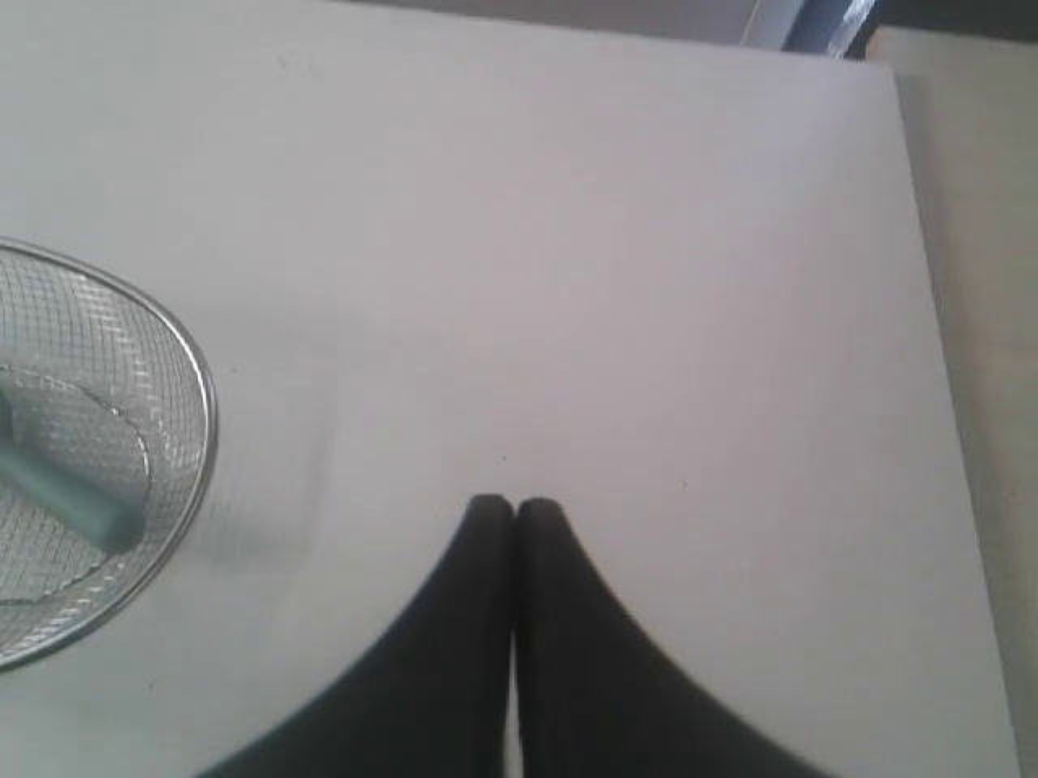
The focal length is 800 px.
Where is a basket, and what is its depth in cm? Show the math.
Pixel: (200, 381)
Edges: (108, 274), (108, 618)
Size in the image = 618 - 274 = 344 px
Actual size ≈ 17.8 cm
Depth = focal length × actual size / size in the image = 800 × 17.8 / 344 = 41.4 cm
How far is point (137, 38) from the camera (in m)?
0.597
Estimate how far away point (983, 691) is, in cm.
41.3
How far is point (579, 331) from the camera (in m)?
0.501
